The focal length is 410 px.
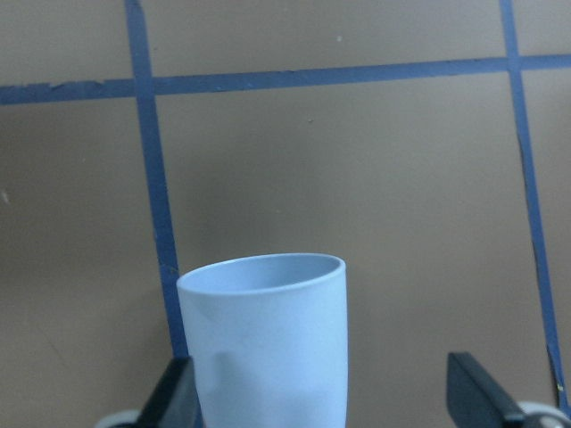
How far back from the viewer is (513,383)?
0.275 metres

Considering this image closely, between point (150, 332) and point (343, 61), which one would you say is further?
point (343, 61)

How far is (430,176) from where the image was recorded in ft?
0.876

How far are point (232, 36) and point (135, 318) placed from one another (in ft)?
0.555

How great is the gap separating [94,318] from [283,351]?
0.113m

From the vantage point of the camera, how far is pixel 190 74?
235mm

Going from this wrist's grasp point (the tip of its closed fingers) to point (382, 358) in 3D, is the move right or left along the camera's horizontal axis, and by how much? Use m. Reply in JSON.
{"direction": "right", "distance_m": 0.047}

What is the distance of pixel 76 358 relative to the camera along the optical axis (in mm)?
217

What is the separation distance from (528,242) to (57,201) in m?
0.294

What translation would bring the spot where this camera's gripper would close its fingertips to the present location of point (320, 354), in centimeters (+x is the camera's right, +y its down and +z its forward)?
(0.2, 0.2, 1.6)

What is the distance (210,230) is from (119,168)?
5.9 cm

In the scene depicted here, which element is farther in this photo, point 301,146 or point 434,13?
point 434,13

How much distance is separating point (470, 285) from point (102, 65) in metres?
0.259

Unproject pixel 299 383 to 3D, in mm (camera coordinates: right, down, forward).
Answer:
(5, 71, 173)

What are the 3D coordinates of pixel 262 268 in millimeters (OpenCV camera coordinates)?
(-13, 30, 233)

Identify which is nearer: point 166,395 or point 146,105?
point 166,395

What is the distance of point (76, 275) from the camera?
21.8 cm

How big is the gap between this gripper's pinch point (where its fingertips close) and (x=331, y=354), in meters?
0.022

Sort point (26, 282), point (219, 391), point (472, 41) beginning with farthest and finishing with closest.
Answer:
point (472, 41), point (26, 282), point (219, 391)

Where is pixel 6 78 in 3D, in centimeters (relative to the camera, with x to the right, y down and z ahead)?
(-14.6, -7.1, 21.4)

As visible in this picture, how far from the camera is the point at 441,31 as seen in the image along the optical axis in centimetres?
27.2

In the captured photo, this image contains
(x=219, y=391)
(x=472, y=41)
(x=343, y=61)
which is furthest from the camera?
(x=472, y=41)

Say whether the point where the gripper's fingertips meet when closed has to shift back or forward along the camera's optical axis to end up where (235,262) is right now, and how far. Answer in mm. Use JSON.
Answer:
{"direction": "forward", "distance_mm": 70}

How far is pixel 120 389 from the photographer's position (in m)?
0.221

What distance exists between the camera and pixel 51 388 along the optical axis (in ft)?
0.701

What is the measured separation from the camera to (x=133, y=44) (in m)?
0.229

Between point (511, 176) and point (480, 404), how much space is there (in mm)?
205
